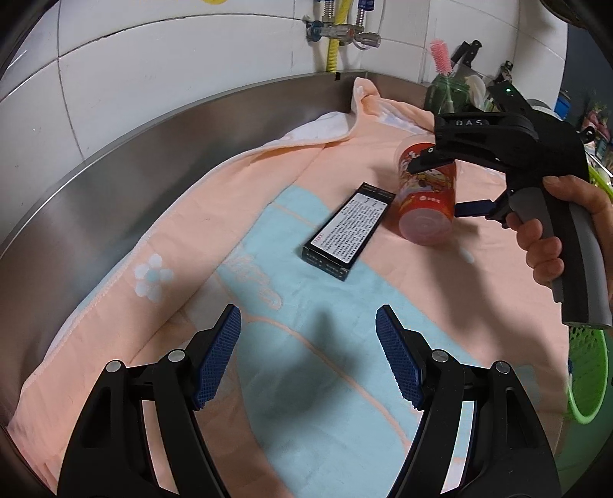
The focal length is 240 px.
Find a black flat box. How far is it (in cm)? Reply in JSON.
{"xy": [351, 228], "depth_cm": 21.1}
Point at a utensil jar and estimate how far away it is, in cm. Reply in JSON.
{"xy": [448, 92], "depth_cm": 44.7}
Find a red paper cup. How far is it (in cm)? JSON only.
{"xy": [427, 199], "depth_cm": 19.4}
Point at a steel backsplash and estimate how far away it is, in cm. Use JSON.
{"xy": [153, 172], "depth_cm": 18.2}
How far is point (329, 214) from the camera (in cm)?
25.3
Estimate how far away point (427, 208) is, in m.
0.191
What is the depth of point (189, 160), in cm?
21.5
